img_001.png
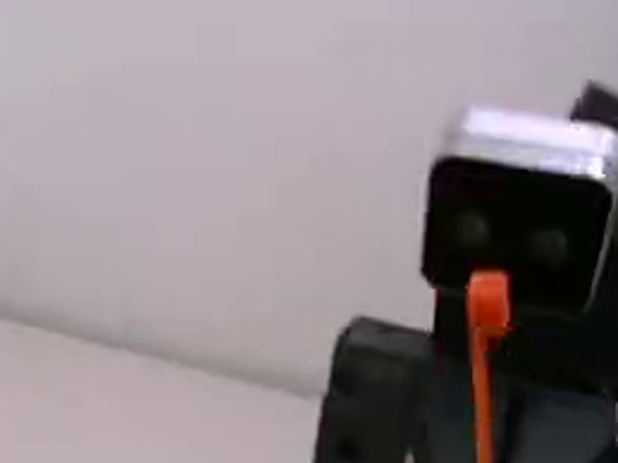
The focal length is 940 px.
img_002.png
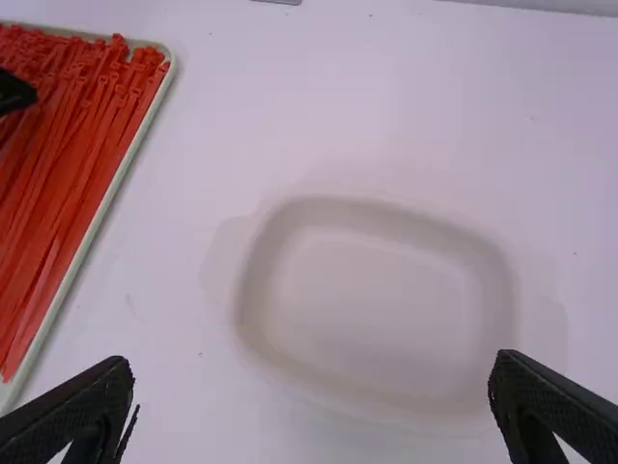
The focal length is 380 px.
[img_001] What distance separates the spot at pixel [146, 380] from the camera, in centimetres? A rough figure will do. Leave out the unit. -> 98
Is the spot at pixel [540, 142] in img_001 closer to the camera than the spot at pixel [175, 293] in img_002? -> Yes
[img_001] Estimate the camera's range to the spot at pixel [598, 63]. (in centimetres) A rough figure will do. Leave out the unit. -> 88
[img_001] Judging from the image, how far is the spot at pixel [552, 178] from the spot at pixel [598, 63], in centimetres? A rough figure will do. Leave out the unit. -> 71
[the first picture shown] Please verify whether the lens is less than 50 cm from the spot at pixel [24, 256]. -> No
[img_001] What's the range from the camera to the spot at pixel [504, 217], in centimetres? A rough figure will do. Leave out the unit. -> 23
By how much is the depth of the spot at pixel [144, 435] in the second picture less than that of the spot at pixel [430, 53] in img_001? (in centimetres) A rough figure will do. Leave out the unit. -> 63
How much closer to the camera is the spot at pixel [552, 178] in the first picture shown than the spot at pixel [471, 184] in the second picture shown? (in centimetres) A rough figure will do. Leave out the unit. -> 10
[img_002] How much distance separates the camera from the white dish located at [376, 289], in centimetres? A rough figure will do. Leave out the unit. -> 29
